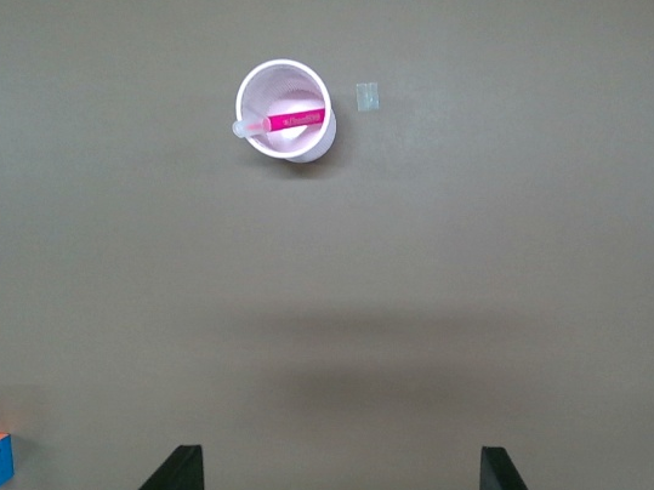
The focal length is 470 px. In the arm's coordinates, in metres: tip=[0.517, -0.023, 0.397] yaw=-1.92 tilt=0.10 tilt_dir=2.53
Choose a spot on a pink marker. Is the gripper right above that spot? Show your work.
Pink marker: pixel (244, 129)
Where the gripper would land: (373, 269)
Gap right in the image ≈ -0.114 m
Gap up in the image ≈ 0.150 m
Image right, in the arm's axes = (cos(yaw), sin(yaw)) = (cos(-1.92), sin(-1.92)) = (-0.342, -0.940)
Image up, in the arm's axes = (-sin(yaw), cos(yaw)) = (0.940, -0.342)
Move = gap right · image right + gap up · image up = -0.114 · (-0.342, -0.940) + 0.150 · (0.940, -0.342) = (0.180, 0.056) m
Target = tip + move = (0.517, -0.023) + (0.180, 0.056) = (0.697, 0.033) m
Distance to move = √(0.180² + 0.056²) = 0.189 m
Lined up (within 0.02 m)? 0.189 ≥ 0.02, so no
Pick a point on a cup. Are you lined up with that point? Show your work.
Cup: pixel (282, 86)
Where the gripper would land: (373, 269)
Gap right in the image ≈ -0.093 m
Gap up in the image ≈ 0.202 m
Image right, in the arm's axes = (cos(yaw), sin(yaw)) = (cos(-1.92), sin(-1.92)) = (-0.342, -0.940)
Image up, in the arm's axes = (-sin(yaw), cos(yaw)) = (0.940, -0.342)
Move = gap right · image right + gap up · image up = -0.093 · (-0.342, -0.940) + 0.202 · (0.940, -0.342) = (0.222, 0.018) m
Target = tip + move = (0.517, -0.023) + (0.222, 0.018) = (0.739, -0.005) m
Distance to move = √(0.222² + 0.018²) = 0.223 m
Lined up (within 0.02 m)? 0.223 ≥ 0.02, so no
